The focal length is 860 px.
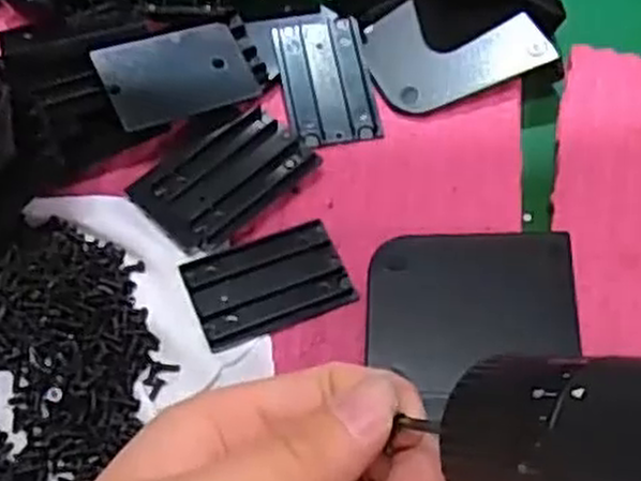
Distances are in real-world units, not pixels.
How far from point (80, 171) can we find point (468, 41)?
163mm

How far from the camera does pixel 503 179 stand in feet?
1.075

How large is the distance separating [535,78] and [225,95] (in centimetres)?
12.8

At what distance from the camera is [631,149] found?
0.334 m

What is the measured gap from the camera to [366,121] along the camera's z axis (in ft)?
1.108

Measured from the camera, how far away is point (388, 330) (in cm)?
28.1

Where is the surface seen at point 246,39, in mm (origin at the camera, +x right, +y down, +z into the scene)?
(-29, -81, 346)

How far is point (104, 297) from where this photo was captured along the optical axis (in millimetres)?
295

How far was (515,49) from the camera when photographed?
0.348 metres

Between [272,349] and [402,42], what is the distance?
142 mm

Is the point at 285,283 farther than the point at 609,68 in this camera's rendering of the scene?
No

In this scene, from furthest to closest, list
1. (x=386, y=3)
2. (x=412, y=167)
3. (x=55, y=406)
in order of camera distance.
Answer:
(x=386, y=3) > (x=412, y=167) > (x=55, y=406)

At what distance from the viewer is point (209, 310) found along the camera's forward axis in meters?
0.298

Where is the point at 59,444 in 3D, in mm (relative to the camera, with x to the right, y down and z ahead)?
(-82, 64, 276)

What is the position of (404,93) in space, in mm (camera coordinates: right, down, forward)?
(34, -59, 345)

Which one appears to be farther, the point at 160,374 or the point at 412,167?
the point at 412,167

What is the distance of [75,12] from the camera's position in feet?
1.134

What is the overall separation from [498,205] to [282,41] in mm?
110

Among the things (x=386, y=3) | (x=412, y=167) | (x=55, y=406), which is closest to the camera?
(x=55, y=406)

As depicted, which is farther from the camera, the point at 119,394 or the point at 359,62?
the point at 359,62

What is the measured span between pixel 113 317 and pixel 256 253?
5.4cm

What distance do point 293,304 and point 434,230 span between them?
6.0 cm

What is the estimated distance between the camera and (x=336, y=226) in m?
0.318
